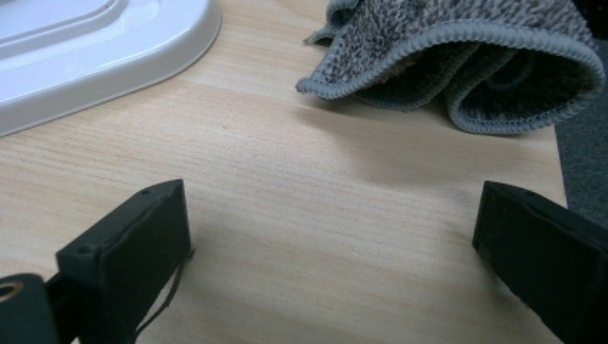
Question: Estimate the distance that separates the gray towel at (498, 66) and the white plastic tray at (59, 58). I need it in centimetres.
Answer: around 15.7 centimeters

